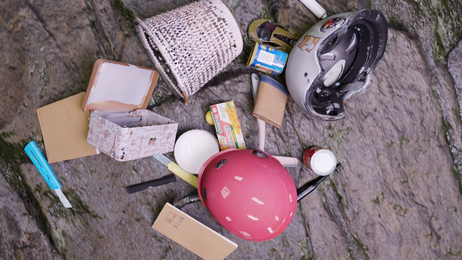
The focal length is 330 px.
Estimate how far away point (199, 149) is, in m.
0.829
